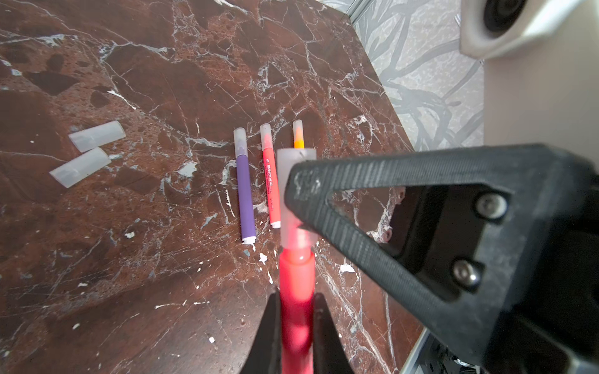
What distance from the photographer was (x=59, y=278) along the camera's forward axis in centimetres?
15.4

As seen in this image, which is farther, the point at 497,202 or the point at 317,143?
the point at 317,143

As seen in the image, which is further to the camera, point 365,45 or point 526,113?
point 365,45

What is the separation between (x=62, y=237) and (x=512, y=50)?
0.29 m

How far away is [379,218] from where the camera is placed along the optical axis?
1.274ft

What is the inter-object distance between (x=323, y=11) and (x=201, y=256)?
2.039ft

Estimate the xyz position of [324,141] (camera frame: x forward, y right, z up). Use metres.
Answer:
(0.373, 0.046, 0.074)

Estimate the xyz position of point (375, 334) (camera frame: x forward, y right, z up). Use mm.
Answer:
(295, 108, -195)

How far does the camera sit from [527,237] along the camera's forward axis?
60 millimetres

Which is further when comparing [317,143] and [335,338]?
[317,143]

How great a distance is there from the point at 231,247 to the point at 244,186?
6.6cm

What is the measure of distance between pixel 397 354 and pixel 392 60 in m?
0.69

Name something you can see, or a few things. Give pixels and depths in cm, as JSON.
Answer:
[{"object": "translucent cap", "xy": [288, 223], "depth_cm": 8.2}, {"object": "loose cap", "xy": [97, 136], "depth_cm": 18.6}, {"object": "capped purple pen", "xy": [244, 191], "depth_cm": 24.5}, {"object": "capped pink-red pen", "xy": [271, 188], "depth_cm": 26.8}, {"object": "capped orange pen", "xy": [298, 137], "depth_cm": 32.6}]

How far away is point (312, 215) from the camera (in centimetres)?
7.3

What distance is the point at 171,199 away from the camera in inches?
8.29

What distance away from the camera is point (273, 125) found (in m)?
0.32

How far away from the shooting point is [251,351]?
0.06 m

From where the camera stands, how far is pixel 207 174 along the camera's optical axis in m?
0.24
